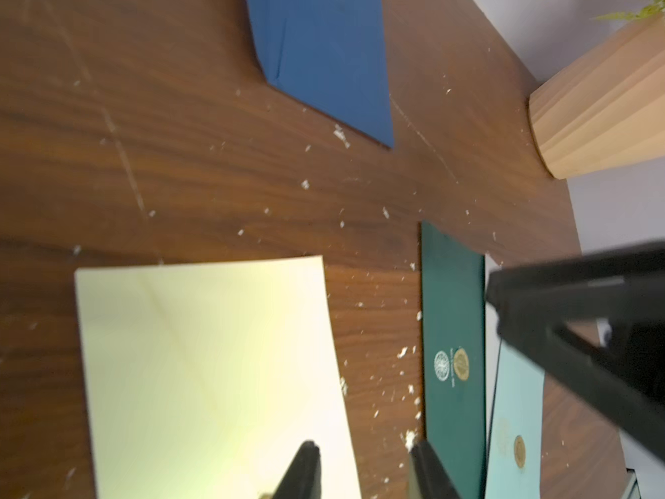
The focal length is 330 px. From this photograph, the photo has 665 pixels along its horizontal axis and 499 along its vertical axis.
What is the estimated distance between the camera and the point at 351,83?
0.839 ft

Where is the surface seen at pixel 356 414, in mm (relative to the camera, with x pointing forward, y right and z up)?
(195, 15, -91)

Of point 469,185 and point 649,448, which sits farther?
point 469,185

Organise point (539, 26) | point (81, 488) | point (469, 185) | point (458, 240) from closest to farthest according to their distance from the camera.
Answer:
point (81, 488) → point (458, 240) → point (469, 185) → point (539, 26)

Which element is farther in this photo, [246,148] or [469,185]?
[469,185]

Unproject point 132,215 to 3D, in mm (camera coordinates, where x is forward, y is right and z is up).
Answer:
(147, -82, 13)

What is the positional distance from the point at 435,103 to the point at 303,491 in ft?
1.13

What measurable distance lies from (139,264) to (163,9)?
12.1 cm

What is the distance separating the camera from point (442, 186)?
0.31 meters

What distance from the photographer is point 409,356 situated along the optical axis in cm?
23.4

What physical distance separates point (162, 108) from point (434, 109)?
0.847 ft

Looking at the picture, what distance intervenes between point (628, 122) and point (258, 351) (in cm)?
55.3

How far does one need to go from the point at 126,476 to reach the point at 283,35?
23.1 centimetres

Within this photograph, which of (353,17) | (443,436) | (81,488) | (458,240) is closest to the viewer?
(81,488)

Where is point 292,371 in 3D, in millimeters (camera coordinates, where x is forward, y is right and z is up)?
(176, -20, -59)

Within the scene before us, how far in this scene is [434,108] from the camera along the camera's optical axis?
334 mm

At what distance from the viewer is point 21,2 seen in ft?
0.46

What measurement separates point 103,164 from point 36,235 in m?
0.03

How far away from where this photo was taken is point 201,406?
147 millimetres

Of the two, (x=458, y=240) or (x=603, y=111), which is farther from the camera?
(x=603, y=111)

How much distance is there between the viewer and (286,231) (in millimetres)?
192

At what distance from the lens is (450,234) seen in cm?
30.3

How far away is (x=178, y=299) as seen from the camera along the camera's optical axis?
0.494 feet
